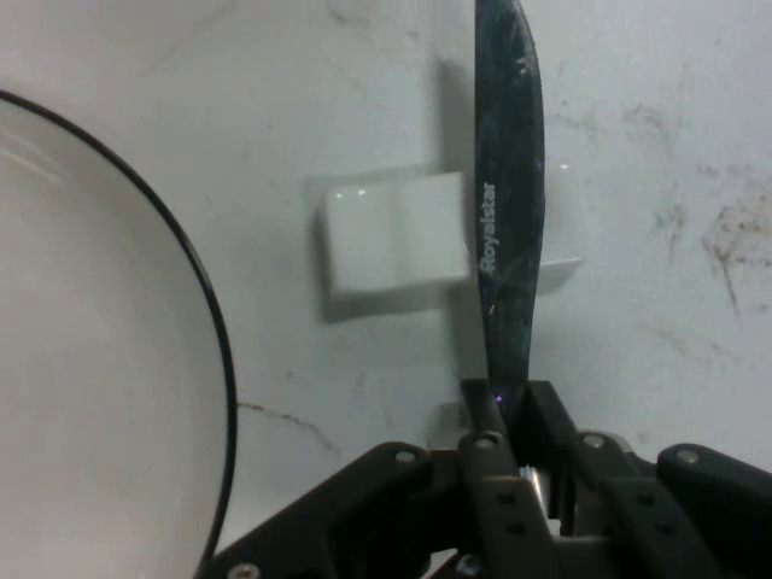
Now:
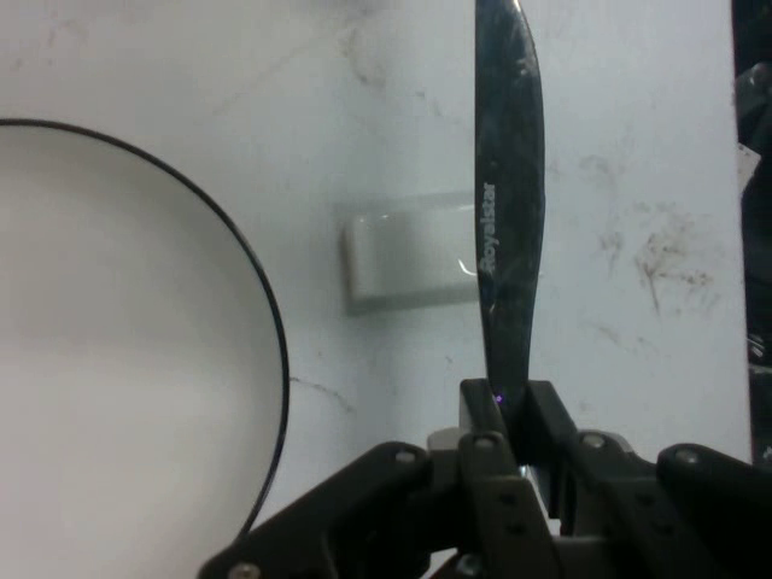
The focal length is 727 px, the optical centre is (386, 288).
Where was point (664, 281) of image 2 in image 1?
[742, 268]
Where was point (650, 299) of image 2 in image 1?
[725, 292]
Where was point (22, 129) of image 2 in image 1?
out of view
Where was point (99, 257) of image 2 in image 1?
[1, 252]
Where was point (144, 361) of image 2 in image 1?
[58, 386]
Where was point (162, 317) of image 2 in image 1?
[81, 328]
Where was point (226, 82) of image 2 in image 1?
[165, 27]
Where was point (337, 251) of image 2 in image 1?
[310, 238]
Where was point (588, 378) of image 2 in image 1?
[645, 397]
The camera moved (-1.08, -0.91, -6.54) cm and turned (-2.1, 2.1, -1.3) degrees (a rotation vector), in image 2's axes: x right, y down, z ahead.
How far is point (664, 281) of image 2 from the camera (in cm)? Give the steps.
In image 1: (742, 268)
Lens distortion: small
Without the rotation = (742, 268) rotated by (2.1, -2.1, 1.3) degrees = (711, 250)
Parallax in x = 711 − 664 = 47 px
Pixels from centre = 711 − 386 = 325 px
Depth = (focal length × move right − pixels from centre × move ahead) ÷ parallax = (727 × (-1.08) − 325 × (-6.54)) ÷ 47 = (-785.16 − (-2125.5)) ÷ 47 = 1340.34 ÷ 47 = 28.5 cm
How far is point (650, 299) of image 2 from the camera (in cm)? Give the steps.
In image 1: (725, 292)
Lens distortion: small
Without the rotation = (725, 292) rotated by (2.1, -2.1, 1.3) degrees = (693, 273)
Parallax in x = 693 − 650 = 43 px
Pixels from centre = 693 − 386 = 307 px
Depth = (focal length × move right − pixels from centre × move ahead) ÷ parallax = (727 × (-1.08) − 307 × (-6.54)) ÷ 43 = (-785.16 − (-2007.78)) ÷ 43 = 1222.62 ÷ 43 = 28.4 cm
